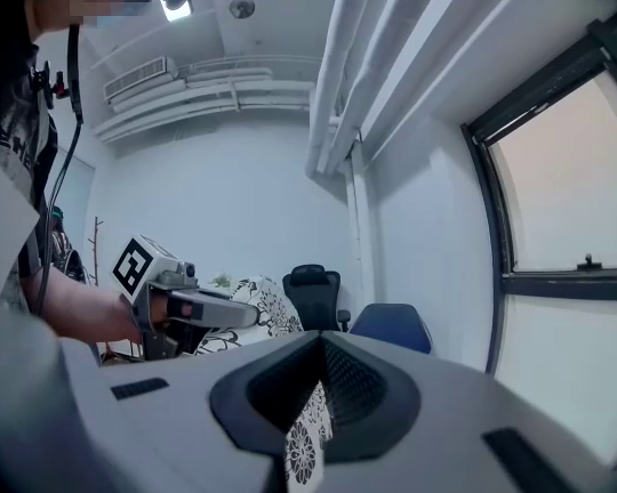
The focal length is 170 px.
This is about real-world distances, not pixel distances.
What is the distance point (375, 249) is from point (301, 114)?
184.3 cm

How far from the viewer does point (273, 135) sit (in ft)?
5.881

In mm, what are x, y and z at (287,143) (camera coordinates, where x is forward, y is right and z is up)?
(1795, -249, 1172)

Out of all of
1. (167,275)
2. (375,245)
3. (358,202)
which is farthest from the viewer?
(375,245)

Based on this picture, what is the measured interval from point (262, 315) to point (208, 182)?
77.17 inches

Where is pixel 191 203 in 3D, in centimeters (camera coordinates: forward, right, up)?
(164.4, -125.4, 45.9)

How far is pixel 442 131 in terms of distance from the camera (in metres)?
0.657

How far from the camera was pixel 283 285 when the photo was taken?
1.557 metres

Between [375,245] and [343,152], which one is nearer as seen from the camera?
[343,152]

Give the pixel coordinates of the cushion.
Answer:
(306, 446)

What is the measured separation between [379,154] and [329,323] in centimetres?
147.1

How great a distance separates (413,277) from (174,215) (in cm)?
227.6

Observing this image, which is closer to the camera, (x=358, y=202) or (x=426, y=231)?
(x=426, y=231)

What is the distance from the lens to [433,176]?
739 millimetres

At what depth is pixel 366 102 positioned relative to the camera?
0.803 metres

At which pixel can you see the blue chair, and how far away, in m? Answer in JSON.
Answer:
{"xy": [390, 325], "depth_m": 0.820}

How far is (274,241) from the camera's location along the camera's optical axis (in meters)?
1.681

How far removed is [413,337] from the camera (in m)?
0.725

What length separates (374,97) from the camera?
2.506ft
